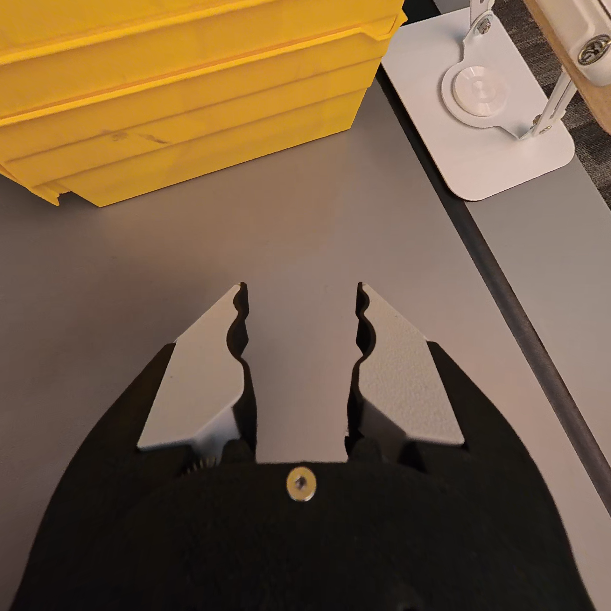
Which is nearer to us in this shot, the point at (x=492, y=36) or the point at (x=461, y=395)? Use a full sentence.

Depth-wise, of the point at (x=492, y=36) and the point at (x=461, y=395), the nearer is the point at (x=461, y=395).

Which one's further back, the point at (x=66, y=265) or the point at (x=97, y=127)? Use a full sentence.

Of the point at (x=66, y=265) and the point at (x=97, y=127), the one farther from the camera is the point at (x=66, y=265).

Is distance camera to the point at (x=499, y=488) smaller than 30mm? Yes or no?

no

Judging from the image, how far is the point at (x=492, y=36) from the point at (x=499, y=488)? [mm] Use a full sentence.

The actual distance between the point at (x=492, y=36) and the point at (x=499, y=488) is close to 473mm.

how far between the point at (x=97, y=127) and the point at (x=66, y=265)
[mm] Use a full sentence.

As the crow flies, the point at (x=97, y=127) to the point at (x=66, y=265) is 132mm.

